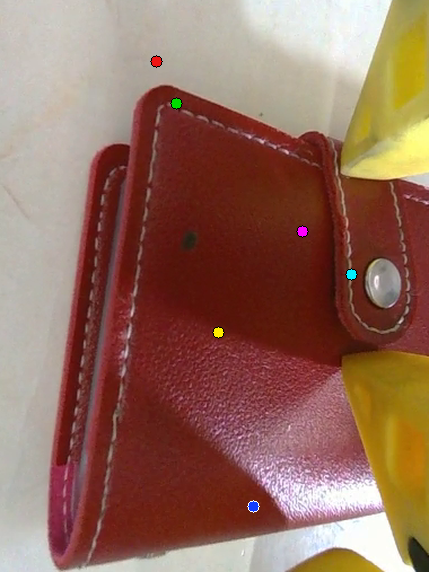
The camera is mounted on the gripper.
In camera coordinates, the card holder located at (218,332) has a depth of seven centimetres.
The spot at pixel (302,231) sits eight centimetres from the camera.
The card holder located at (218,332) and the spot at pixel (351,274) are three centimetres apart.
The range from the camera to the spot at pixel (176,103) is seven centimetres.
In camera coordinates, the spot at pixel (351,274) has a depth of eight centimetres.
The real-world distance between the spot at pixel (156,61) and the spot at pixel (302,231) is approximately four centimetres.
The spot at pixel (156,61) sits eight centimetres from the camera.
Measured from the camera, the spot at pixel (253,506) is eight centimetres away.
